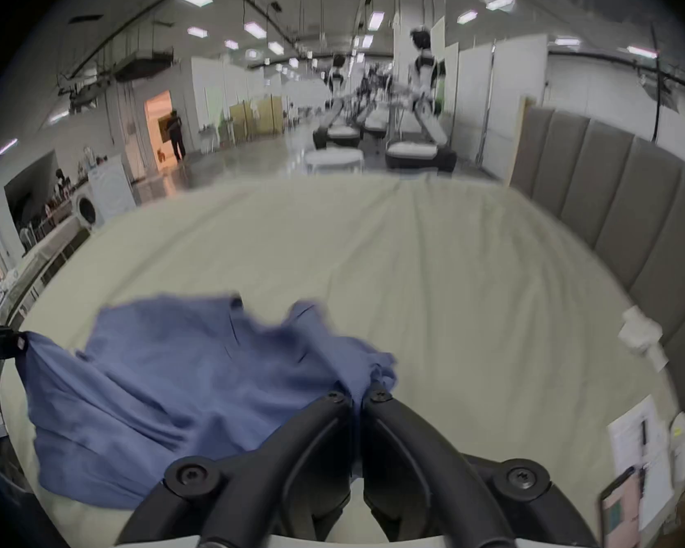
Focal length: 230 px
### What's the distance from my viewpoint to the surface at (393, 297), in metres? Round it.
0.31

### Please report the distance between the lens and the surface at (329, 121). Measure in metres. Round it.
3.06

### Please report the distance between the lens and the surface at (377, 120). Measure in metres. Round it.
3.94

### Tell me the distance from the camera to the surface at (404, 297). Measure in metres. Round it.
0.31

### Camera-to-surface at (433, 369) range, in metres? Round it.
0.23

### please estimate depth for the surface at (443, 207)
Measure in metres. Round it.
0.53

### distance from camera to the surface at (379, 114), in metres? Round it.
3.87

